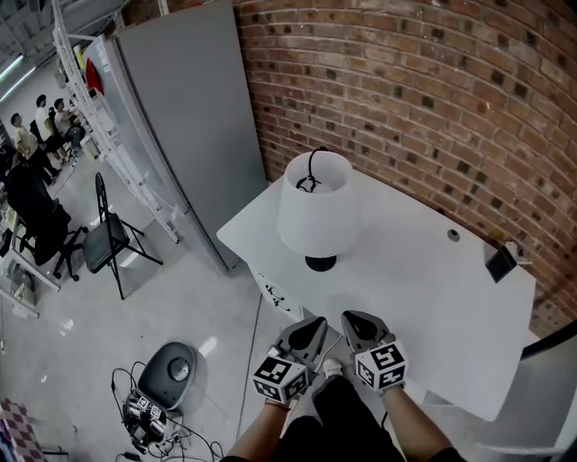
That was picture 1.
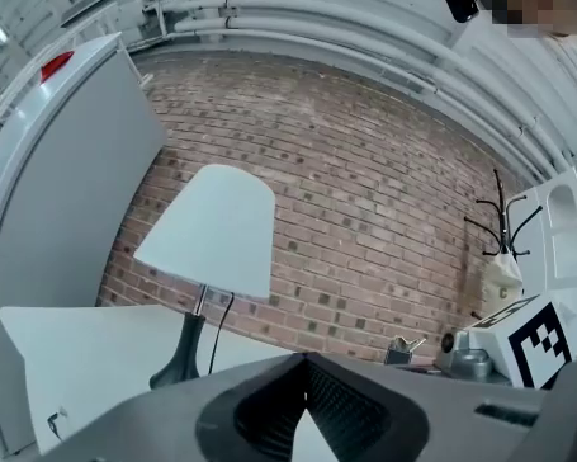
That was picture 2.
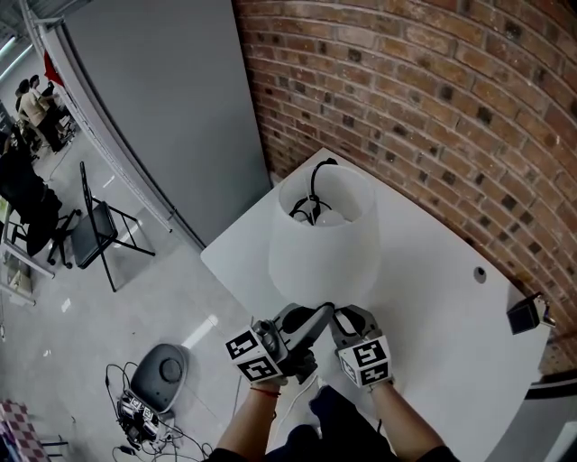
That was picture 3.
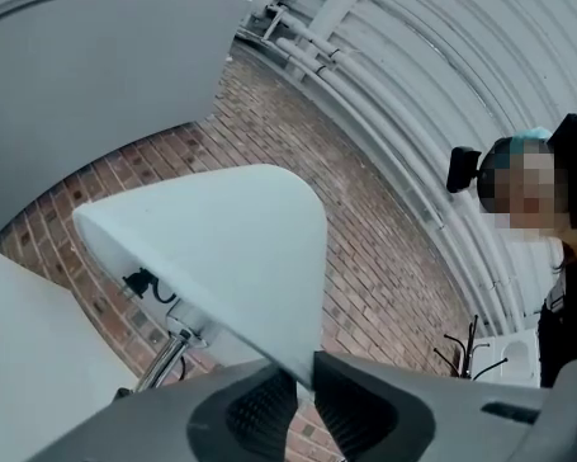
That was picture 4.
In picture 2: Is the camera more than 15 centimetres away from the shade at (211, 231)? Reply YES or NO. YES
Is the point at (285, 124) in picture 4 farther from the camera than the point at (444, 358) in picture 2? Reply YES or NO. YES
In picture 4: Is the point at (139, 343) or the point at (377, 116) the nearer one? The point at (139, 343)
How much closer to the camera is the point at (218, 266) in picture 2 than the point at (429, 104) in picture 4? 99.2 centimetres
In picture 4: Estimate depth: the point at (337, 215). 94.4 centimetres
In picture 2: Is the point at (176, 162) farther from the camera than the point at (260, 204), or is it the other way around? The point at (176, 162)
